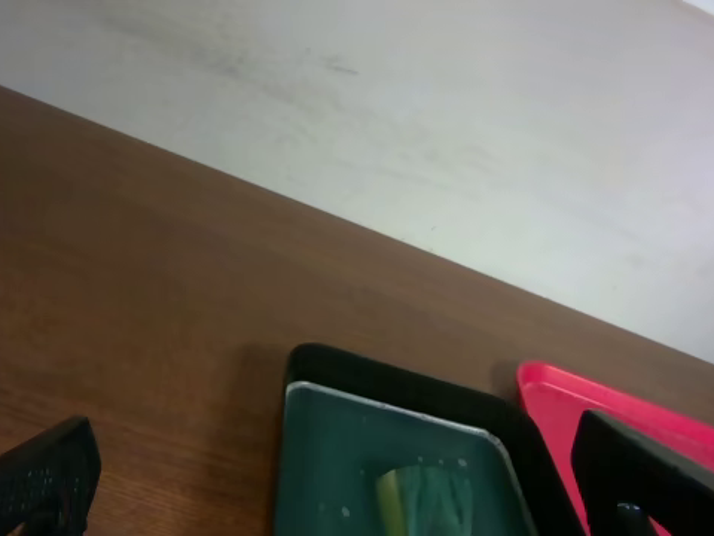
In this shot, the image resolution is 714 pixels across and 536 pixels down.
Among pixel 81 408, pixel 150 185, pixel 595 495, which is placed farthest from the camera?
pixel 150 185

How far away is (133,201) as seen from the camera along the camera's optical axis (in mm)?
463

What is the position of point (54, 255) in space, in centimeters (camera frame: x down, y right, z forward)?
(-1.0, -23.1, 35.7)

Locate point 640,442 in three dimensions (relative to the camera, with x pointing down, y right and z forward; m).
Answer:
(0.028, 0.045, 0.078)

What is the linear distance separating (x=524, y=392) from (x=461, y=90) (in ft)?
1.11

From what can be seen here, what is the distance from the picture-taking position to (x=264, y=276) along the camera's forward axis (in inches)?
17.63

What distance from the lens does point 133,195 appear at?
1.552 ft

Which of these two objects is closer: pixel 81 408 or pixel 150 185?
pixel 81 408

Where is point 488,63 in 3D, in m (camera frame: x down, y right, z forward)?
(-0.228, 0.146, 0.543)

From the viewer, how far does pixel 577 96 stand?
0.56 m

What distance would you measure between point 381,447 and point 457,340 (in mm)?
193

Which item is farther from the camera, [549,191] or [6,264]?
[549,191]

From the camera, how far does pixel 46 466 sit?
7.7 centimetres

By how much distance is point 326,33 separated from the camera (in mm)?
531

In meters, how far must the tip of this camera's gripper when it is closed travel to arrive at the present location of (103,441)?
0.22

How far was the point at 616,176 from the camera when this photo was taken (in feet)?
1.96

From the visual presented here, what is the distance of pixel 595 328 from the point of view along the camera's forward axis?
26.01 inches

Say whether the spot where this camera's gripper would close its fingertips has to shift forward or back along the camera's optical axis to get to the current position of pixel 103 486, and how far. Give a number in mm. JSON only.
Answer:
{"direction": "forward", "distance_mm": 141}

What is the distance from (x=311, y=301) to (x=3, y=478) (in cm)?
37.9

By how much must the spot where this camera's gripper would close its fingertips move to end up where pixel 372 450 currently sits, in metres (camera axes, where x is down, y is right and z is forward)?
(0.087, 0.015, 0.224)

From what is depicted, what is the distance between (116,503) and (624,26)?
62.2 centimetres

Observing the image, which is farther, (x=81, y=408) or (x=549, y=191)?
(x=549, y=191)

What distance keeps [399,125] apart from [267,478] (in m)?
0.43

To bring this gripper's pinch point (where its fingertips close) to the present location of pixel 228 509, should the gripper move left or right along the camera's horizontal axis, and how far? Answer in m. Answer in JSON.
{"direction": "left", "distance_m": 0.064}

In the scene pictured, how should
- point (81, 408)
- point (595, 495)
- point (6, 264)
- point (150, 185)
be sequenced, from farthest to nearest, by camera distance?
point (150, 185) > point (6, 264) > point (81, 408) > point (595, 495)

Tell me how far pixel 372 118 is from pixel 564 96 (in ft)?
0.72

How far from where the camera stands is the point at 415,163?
598 millimetres
